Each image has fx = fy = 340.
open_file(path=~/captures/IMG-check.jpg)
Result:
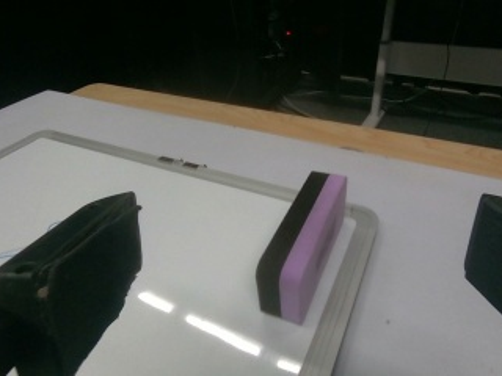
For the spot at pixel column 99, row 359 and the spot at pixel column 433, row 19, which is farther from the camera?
spot at pixel column 433, row 19
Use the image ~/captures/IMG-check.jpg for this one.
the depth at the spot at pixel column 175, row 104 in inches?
23.0
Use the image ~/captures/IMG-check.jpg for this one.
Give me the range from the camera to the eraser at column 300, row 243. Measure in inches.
8.3
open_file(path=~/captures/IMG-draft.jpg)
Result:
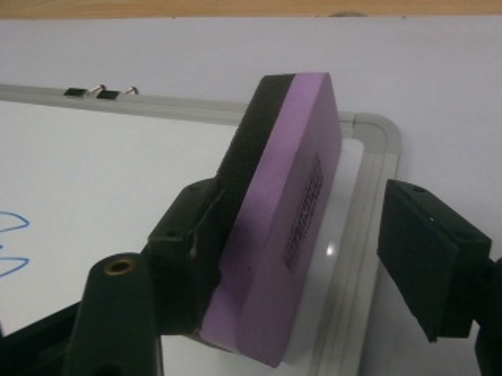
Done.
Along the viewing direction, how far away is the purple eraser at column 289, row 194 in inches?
3.5
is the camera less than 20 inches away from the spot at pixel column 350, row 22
Yep.
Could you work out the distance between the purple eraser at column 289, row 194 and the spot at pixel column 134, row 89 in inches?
8.3
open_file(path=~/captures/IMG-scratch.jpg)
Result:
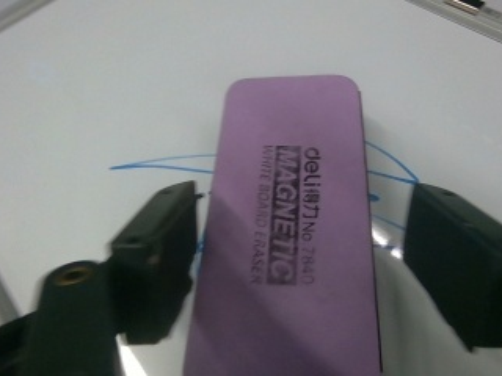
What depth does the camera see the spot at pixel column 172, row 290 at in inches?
3.0
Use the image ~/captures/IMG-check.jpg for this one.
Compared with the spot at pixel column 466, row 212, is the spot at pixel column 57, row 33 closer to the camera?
Nope.
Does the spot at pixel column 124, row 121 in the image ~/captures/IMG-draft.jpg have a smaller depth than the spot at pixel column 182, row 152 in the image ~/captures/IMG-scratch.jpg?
Nope.
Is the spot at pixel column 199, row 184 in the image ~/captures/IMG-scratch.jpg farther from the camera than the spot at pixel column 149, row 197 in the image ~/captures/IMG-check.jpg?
Nope.
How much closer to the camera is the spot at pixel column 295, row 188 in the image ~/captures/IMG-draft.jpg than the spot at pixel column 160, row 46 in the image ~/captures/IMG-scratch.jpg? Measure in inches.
3.9
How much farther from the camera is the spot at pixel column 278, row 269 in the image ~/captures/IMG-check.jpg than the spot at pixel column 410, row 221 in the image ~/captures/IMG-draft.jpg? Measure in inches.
4.6
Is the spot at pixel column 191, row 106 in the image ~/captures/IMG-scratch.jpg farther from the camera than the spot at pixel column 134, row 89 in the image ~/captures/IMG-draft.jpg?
Nope.
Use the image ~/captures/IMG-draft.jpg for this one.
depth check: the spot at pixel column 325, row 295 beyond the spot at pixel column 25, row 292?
Nope.
